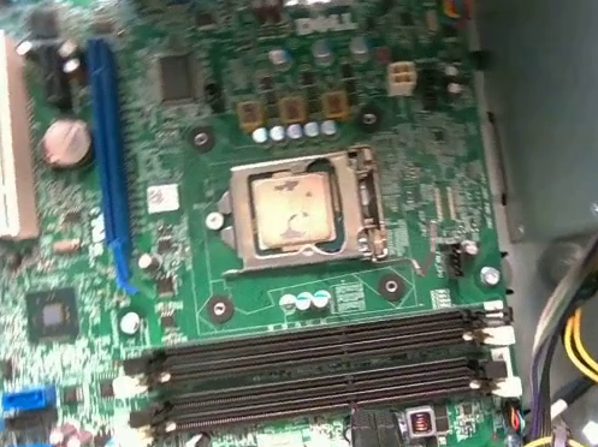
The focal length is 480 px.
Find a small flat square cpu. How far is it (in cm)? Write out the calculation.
Position in the image: (295, 208)
Opposite edges: (253, 215), (332, 207)
Size in pixels = √((332 − 253)² + (215 − 207)²) = 79 px
Real size ≈ 3.4 cm
Distance = focal length × real size / size in pixels = 480 × 3.4 / 79 = 20.7 cm
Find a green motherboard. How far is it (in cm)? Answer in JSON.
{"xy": [361, 108], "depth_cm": 21.4}
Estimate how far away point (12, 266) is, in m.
0.20
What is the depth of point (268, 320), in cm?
20.7
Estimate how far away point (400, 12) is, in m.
0.22
